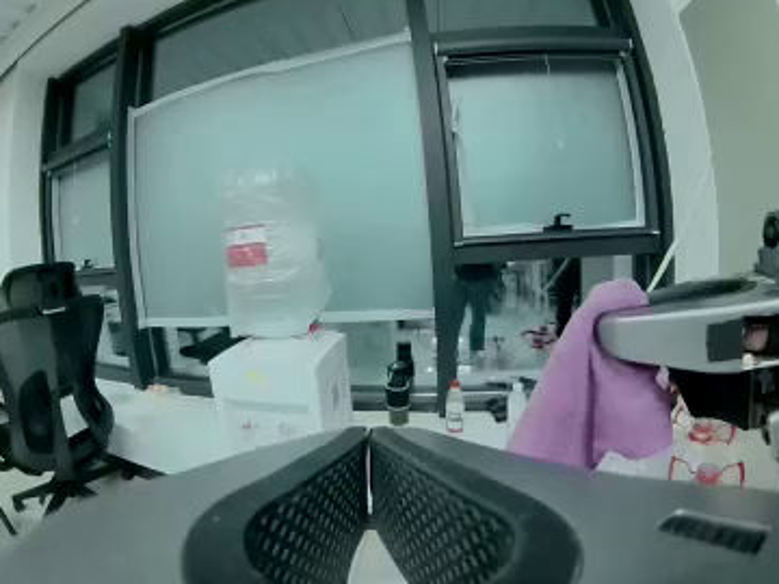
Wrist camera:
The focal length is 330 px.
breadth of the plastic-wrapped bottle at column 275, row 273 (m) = 0.232
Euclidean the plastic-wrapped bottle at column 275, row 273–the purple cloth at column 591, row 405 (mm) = 695
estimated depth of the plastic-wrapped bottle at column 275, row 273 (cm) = 76.4
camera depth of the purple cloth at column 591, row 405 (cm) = 16.2
